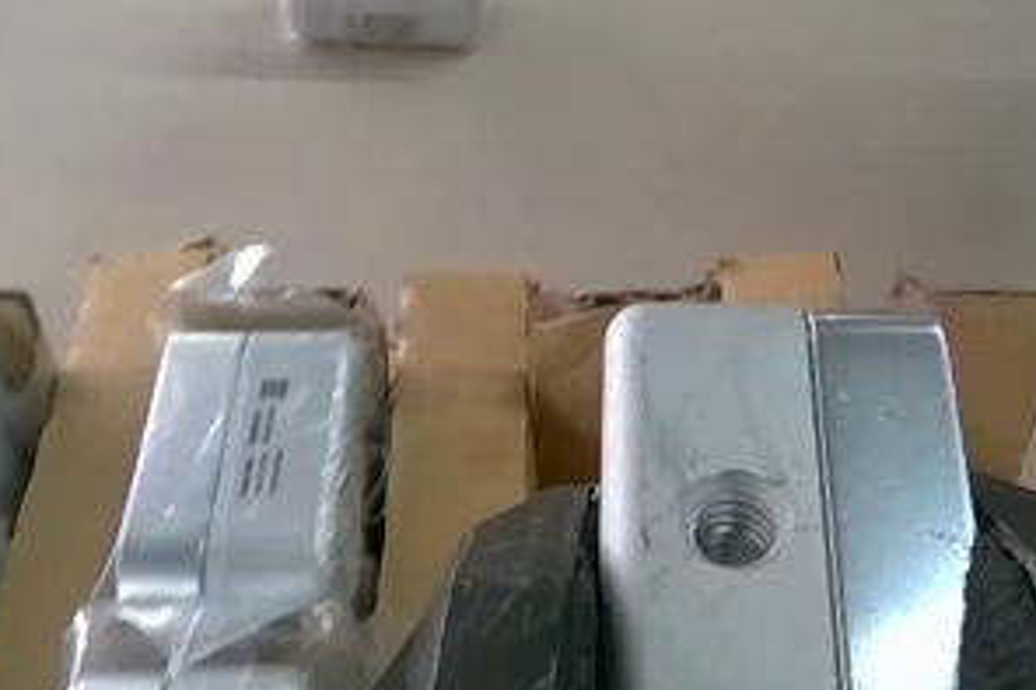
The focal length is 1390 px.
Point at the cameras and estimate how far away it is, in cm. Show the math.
Location: (775, 632)
Opposite edges: (606, 663), (970, 658)
Apparent size = √((970 − 606)² + (663 − 658)²) = 364 px
True size ≈ 2.0 cm
Depth = focal length × true size ÷ apparent size = 1390 × 2.0 ÷ 364 = 7.6 cm
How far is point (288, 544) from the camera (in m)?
0.14
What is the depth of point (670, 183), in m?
0.26
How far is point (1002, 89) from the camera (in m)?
0.28
